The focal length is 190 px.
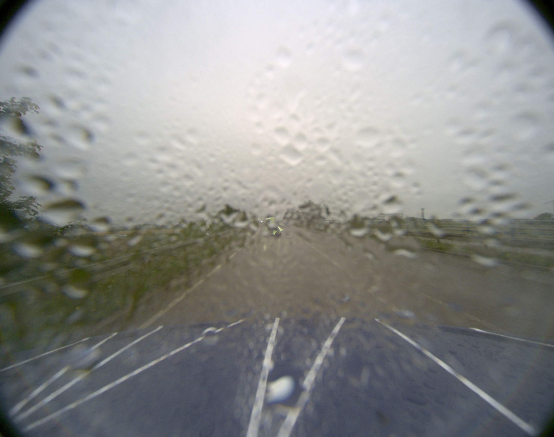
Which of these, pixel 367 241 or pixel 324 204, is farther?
pixel 324 204

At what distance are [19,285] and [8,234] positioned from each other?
1.63m

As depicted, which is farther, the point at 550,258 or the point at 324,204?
the point at 324,204

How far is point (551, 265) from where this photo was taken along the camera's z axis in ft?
19.1

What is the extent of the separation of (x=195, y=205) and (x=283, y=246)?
5355mm

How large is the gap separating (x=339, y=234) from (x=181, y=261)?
15.8 m

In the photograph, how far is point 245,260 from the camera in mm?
8108

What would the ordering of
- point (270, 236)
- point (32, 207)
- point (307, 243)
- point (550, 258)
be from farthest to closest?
1. point (270, 236)
2. point (307, 243)
3. point (550, 258)
4. point (32, 207)

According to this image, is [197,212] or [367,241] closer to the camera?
[197,212]

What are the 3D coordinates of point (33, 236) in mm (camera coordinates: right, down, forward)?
(-6910, 445, 5490)

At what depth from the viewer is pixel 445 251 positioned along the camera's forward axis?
849 centimetres

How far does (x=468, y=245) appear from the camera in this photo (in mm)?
8325

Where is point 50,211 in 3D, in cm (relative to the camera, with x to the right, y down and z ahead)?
(-677, -28, 578)

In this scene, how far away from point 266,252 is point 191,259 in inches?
167

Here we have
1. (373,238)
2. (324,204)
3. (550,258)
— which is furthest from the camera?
(324,204)

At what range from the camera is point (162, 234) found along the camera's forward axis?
2320 cm

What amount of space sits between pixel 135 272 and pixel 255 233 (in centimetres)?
1772

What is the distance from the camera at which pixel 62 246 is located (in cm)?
581

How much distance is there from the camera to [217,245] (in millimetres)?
9885

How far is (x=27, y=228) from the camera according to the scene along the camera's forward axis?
5.51 meters

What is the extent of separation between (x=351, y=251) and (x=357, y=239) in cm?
627

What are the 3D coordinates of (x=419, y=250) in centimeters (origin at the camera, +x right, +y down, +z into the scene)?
(692, 144, 949)

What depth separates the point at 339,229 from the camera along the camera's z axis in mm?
21495
